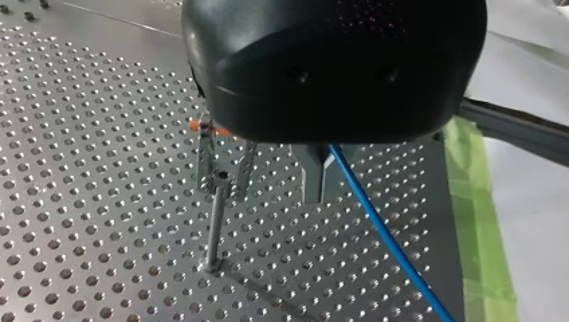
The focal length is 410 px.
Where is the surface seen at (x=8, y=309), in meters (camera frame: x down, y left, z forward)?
(0.095, 0.197, 0.285)

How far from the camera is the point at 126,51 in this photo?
475 mm

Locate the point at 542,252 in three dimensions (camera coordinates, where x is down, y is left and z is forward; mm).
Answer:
(82, -263, 424)

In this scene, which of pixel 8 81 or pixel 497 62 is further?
pixel 497 62

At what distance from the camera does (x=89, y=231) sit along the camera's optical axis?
0.337 metres

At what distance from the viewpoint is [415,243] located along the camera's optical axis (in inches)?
15.52

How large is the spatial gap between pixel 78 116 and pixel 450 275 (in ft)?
1.277

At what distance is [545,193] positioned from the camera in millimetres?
479

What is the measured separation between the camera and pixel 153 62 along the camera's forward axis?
0.474 metres

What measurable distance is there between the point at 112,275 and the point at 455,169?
37.3cm

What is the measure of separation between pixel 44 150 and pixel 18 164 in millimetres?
24

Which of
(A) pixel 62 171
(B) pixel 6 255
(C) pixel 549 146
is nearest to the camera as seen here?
(B) pixel 6 255

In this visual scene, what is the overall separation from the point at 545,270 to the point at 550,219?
0.074 meters

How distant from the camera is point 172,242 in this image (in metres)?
0.342

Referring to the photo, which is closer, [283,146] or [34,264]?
[34,264]

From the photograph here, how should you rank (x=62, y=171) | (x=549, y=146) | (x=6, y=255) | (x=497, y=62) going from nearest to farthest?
(x=6, y=255), (x=62, y=171), (x=549, y=146), (x=497, y=62)

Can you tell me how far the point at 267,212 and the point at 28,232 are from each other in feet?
0.637

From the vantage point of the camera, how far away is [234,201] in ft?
1.244

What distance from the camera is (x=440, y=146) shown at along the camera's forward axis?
0.490 metres

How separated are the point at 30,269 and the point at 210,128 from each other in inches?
7.91

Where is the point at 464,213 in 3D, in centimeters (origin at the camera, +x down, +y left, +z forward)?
(4.2, -18.6, 43.2)

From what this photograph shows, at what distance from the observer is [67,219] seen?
1.103 feet

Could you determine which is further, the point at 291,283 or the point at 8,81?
the point at 8,81
